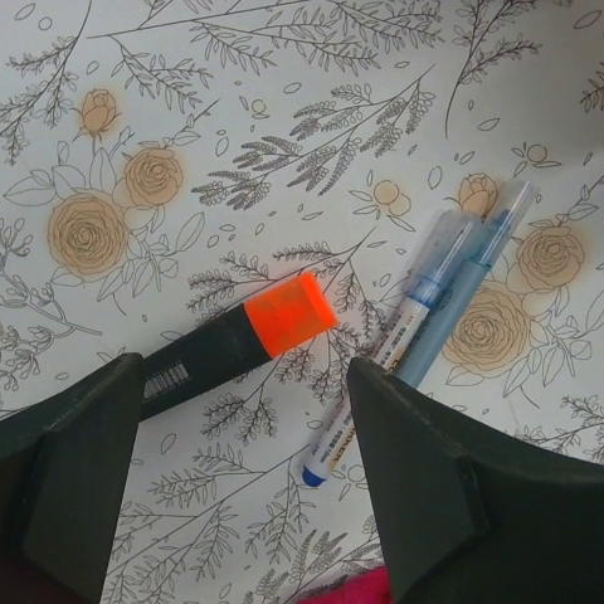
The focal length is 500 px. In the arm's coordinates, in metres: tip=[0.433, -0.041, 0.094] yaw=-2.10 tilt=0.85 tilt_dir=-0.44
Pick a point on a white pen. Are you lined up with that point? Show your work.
White pen: pixel (456, 227)
Spot straight below the gripper: (260, 345)
Offset right in the image ≈ 0.081 m
Offset up in the image ≈ 0.050 m
Image right, in the arm's axes = (cos(yaw), sin(yaw)) = (cos(-2.10), sin(-2.10)) = (-0.505, -0.863)
Image up, in the arm's axes = (-sin(yaw), cos(yaw)) = (0.863, -0.505)
Move = offset right · image right + offset up · image up = 0.081 · (-0.505, -0.863) + 0.050 · (0.863, -0.505) = (0.002, -0.095) m
New position = tip + move = (0.433, -0.041) + (0.002, -0.095) = (0.435, -0.136) m
Length of the move = √(0.002² + (-0.095)²) = 0.095 m
Lined up (within 0.02 m)? 0.095 ≥ 0.02, so no
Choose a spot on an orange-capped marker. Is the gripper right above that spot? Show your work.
Orange-capped marker: pixel (291, 313)
Spot straight below the gripper: (260, 345)
Offset right in the image ≈ 0.013 m
Offset up in the image ≈ 0.013 m
Image right, in the arm's axes = (cos(yaw), sin(yaw)) = (cos(-2.10), sin(-2.10)) = (-0.505, -0.863)
Image up, in the arm's axes = (-sin(yaw), cos(yaw)) = (0.863, -0.505)
Move = offset right · image right + offset up · image up = 0.013 · (-0.505, -0.863) + 0.013 · (0.863, -0.505) = (0.005, -0.018) m
New position = tip + move = (0.433, -0.041) + (0.005, -0.018) = (0.438, -0.059) m
Length of the move = √(0.005² + (-0.018)²) = 0.019 m
Lined up (within 0.02 m)? 0.019 < 0.02, so yes
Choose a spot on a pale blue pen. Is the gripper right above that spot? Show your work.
Pale blue pen: pixel (517, 194)
Spot straight below the gripper: (260, 345)
Offset right in the image ≈ 0.104 m
Offset up in the image ≈ 0.063 m
Image right, in the arm's axes = (cos(yaw), sin(yaw)) = (cos(-2.10), sin(-2.10)) = (-0.505, -0.863)
Image up, in the arm's axes = (-sin(yaw), cos(yaw)) = (0.863, -0.505)
Move = offset right · image right + offset up · image up = 0.104 · (-0.505, -0.863) + 0.063 · (0.863, -0.505) = (0.002, -0.122) m
New position = tip + move = (0.433, -0.041) + (0.002, -0.122) = (0.435, -0.163) m
Length of the move = √(0.002² + (-0.122)²) = 0.122 m
Lined up (within 0.02 m)? 0.122 ≥ 0.02, so no
